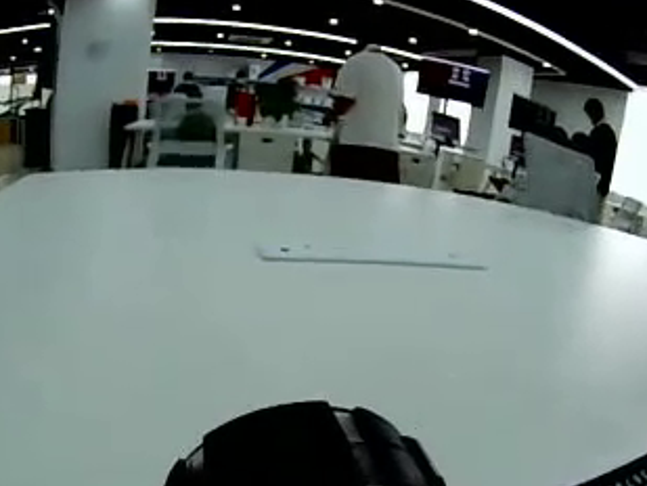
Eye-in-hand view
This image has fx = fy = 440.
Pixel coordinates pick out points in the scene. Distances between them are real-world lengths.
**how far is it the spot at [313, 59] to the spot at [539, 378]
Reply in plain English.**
The distance from the spot at [313, 59] to the spot at [539, 378] is 6.33 m.

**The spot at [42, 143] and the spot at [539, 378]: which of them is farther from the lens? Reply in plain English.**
In this photo, of the spot at [42, 143] and the spot at [539, 378], the more distant one is the spot at [42, 143].

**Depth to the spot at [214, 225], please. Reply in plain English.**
The distance from the camera to the spot at [214, 225] is 0.56 m.

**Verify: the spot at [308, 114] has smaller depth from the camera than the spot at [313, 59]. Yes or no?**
Yes

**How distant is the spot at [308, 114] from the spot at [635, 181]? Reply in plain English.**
From the spot at [635, 181] to the spot at [308, 114] it is 4.57 m.

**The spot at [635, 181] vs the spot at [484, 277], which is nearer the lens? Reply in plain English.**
Comparing how far the spot at [635, 181] and the spot at [484, 277] are from the camera, the nearer is the spot at [484, 277].

